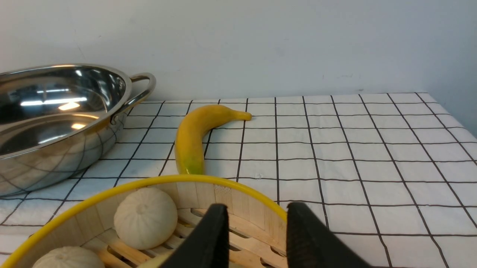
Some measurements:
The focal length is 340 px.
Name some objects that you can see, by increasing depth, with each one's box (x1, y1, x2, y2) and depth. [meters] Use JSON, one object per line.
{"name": "yellow rimmed steamer basket", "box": [1, 175, 287, 268], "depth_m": 0.298}
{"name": "yellow banana", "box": [175, 105, 252, 175], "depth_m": 0.388}
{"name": "silver metal bowl", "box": [0, 64, 156, 196], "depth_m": 0.525}

